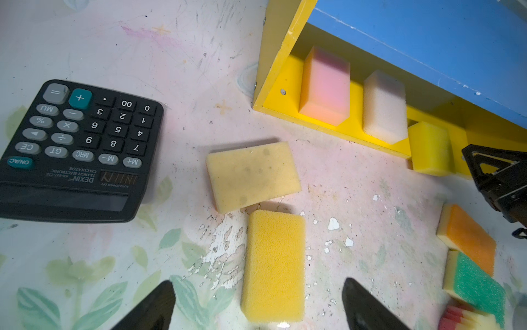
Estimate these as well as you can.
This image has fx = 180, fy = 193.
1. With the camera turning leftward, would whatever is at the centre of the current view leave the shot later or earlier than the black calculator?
Earlier.
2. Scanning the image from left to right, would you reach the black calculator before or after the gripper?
Before.
